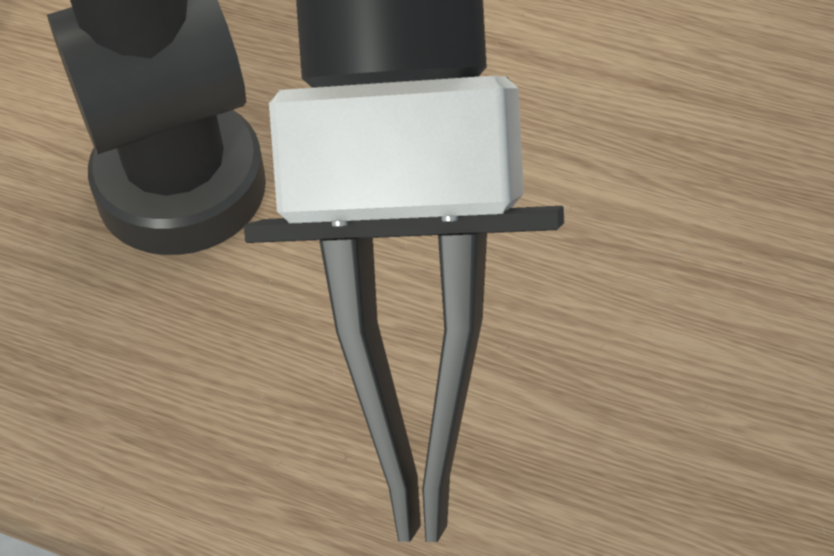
From the camera's point of view, is the spot at pixel column 95, row 121 or the spot at pixel column 341, row 129 farther away? The spot at pixel column 95, row 121
Judging from the image, how far is the spot at pixel column 259, row 159 from the spot at pixel column 246, row 74? A rough figure will do. 113 millimeters
How far does the spot at pixel column 126, row 189 sit from the spot at pixel column 341, row 129? A rough figure will do. 463 millimeters
What's the straight distance from the spot at pixel column 109, row 88 over to the spot at pixel column 95, row 121? A rough figure will do. 21 millimeters
Report the depth value at the spot at pixel column 259, row 159. A rough figure will do. 854 millimeters
Which is at less depth: the spot at pixel column 109, row 88 or the spot at pixel column 547, row 178? The spot at pixel column 109, row 88
